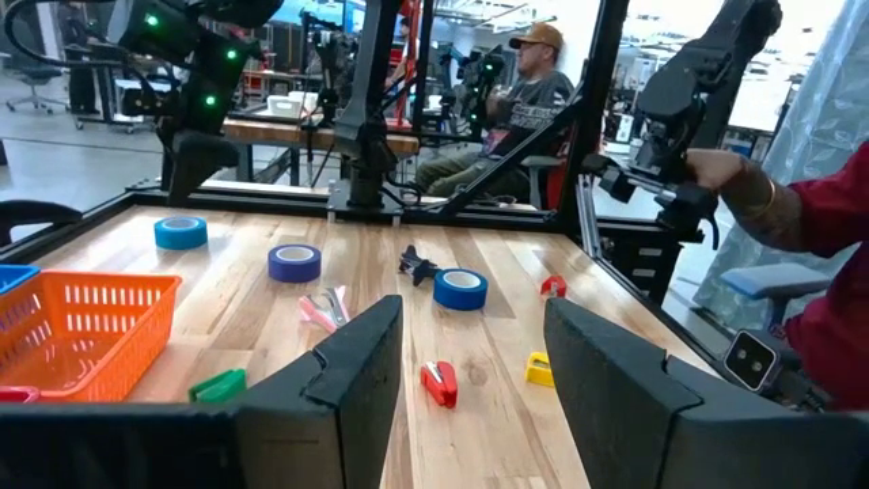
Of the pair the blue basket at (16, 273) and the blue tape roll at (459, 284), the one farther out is the blue tape roll.
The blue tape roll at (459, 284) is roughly 6 centimetres across.
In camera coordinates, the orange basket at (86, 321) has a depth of 37 centimetres.
